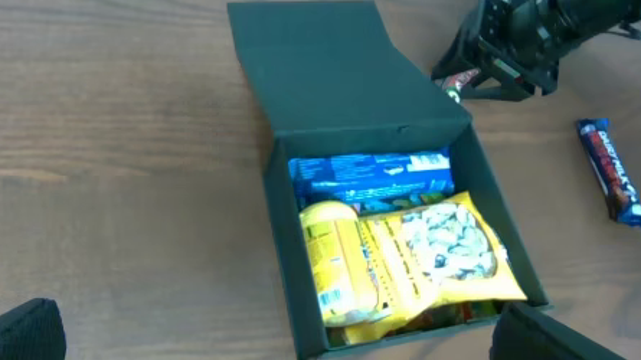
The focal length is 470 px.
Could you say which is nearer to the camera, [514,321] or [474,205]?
[514,321]

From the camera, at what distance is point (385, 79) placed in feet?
1.676

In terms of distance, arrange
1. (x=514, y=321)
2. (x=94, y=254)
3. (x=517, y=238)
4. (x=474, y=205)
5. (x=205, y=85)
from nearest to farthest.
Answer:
1. (x=514, y=321)
2. (x=94, y=254)
3. (x=517, y=238)
4. (x=474, y=205)
5. (x=205, y=85)

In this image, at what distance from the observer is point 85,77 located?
467mm

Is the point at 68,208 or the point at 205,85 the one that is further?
the point at 205,85

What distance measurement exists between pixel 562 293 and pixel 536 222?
2.97 inches

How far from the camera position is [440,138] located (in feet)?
1.563

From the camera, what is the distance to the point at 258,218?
0.450 m

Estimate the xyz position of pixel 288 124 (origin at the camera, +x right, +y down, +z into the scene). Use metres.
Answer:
(-0.030, -0.050, 0.420)

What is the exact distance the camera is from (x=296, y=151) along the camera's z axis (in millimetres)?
434

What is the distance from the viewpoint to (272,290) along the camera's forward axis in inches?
16.72

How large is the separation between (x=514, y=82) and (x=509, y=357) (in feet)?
1.344

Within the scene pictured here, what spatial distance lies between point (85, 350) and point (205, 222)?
0.145 metres

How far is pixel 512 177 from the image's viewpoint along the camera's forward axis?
21.68 inches

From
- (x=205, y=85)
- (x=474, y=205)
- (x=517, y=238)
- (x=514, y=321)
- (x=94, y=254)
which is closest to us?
(x=514, y=321)

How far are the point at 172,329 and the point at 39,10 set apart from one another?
382 millimetres

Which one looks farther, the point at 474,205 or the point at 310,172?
the point at 474,205

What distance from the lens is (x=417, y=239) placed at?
42.2 cm

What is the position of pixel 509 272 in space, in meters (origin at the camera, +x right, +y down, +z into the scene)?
(0.163, 0.081, 0.429)

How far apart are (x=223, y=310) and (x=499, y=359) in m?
0.338

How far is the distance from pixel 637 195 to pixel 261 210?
42.3cm

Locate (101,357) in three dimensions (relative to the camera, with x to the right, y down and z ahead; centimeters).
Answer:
(-17.6, 14.3, 36.4)

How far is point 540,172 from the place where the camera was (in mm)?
566
